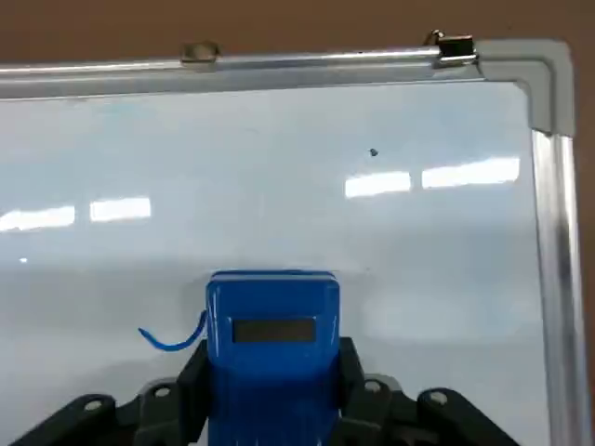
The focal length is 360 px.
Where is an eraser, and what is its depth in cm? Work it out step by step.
Position in the image: (271, 321)
Opposite edges: (209, 358), (337, 358)
Size in pixels = 337 − 209 = 128 px
Real size ≈ 4.5 cm
Distance = focal length × real size ÷ size in pixels = 360 × 4.5 ÷ 128 = 12.7 cm
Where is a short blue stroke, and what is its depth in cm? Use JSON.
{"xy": [170, 348], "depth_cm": 16.6}
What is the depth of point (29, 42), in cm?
18.1
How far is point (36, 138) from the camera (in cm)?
16.8
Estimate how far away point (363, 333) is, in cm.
16.7
